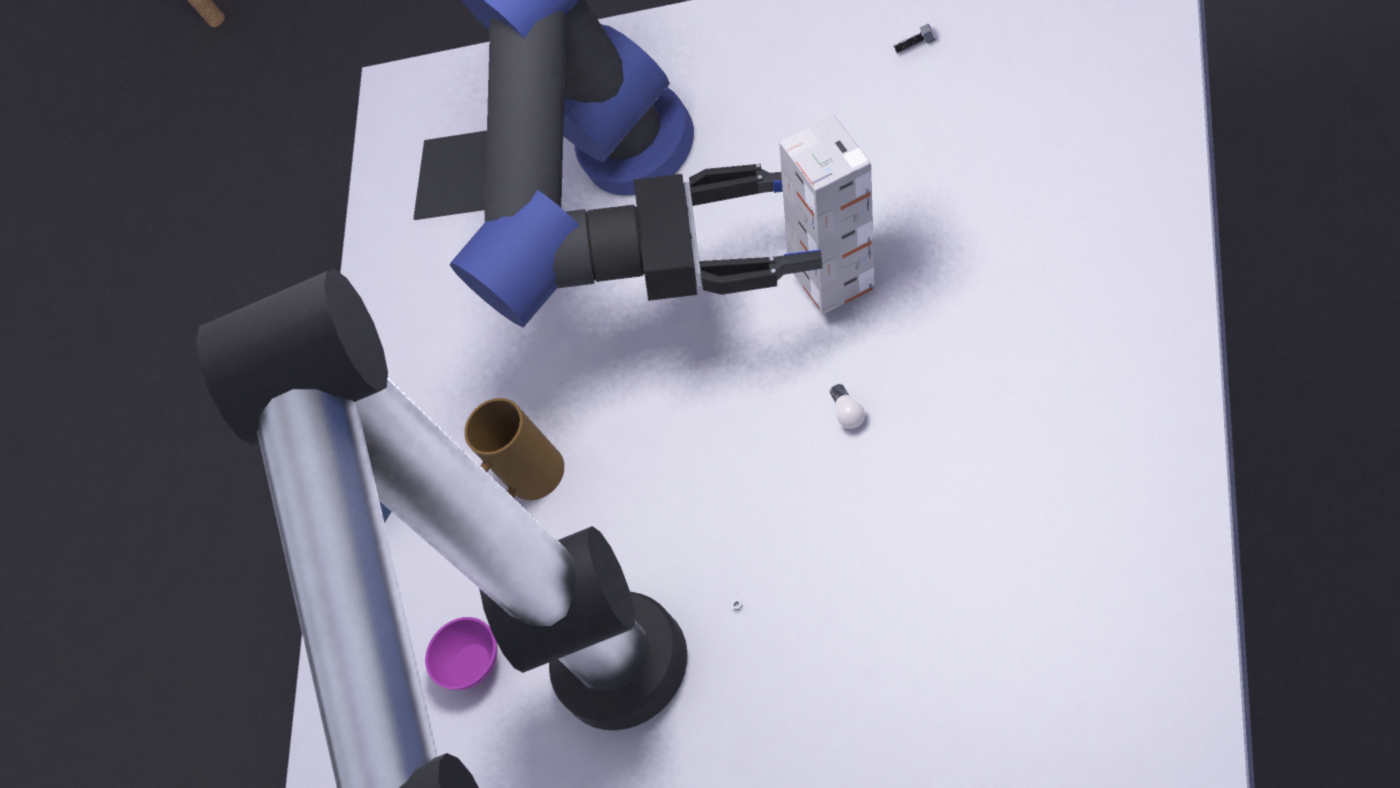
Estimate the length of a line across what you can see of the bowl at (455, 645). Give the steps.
Real size ≈ 7.1 cm
Edge pixels: (445, 624), (475, 684)
Apparent size = √((475 − 445)² + (684 − 624)²) = 67 px
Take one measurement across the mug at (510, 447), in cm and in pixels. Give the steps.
Real size ≈ 12.2 cm
Edge pixels: (475, 408), (550, 492)
Apparent size = √((550 − 475)² + (492 − 408)²) = 113 px
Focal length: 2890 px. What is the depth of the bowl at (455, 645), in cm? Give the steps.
Depth = focal length × real size / apparent size = 2890 × 7.1 / 67 = 306.3 cm
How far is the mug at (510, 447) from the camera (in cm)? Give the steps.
Depth = focal length × real size / apparent size = 2890 × 12.2 / 113 = 312.0 cm
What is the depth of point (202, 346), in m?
2.300
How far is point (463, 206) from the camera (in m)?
3.289
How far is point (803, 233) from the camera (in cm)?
294.7
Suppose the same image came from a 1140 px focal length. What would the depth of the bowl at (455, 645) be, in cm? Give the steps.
Depth = focal length × real size / apparent size = 1140 × 7.1 / 67 = 120.8 cm
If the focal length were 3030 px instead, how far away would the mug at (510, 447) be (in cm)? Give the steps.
Depth = focal length × real size / apparent size = 3030 × 12.2 / 113 = 327.1 cm
